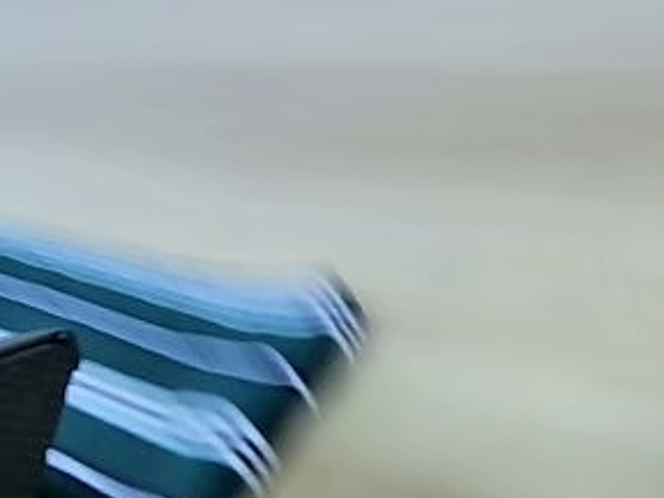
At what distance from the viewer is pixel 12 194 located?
0.943 feet

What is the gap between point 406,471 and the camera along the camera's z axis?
6.23 inches

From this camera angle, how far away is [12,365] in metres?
0.089

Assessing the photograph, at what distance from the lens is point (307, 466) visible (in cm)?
16.8

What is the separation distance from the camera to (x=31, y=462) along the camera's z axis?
0.307 ft

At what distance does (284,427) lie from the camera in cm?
17.6

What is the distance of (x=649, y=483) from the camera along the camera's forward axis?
0.139m

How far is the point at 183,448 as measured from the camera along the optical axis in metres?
0.177
